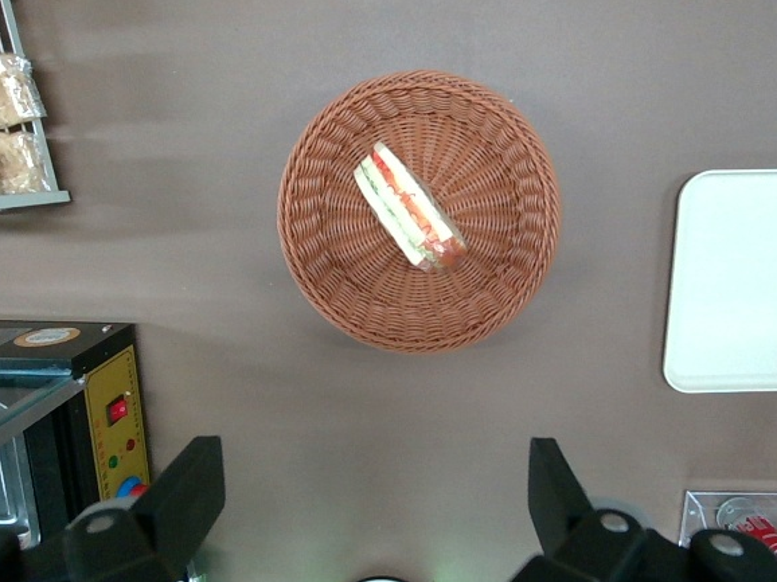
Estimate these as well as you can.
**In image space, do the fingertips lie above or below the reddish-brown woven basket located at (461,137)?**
The fingertips appear below the reddish-brown woven basket located at (461,137) in the image.

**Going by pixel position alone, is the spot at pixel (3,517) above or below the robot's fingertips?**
In the photo, the spot at pixel (3,517) is below the robot's fingertips.

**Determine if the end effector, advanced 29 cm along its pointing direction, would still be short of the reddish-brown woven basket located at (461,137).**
yep

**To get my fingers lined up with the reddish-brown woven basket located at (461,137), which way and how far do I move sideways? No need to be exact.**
0.06 m to the right, more or less.

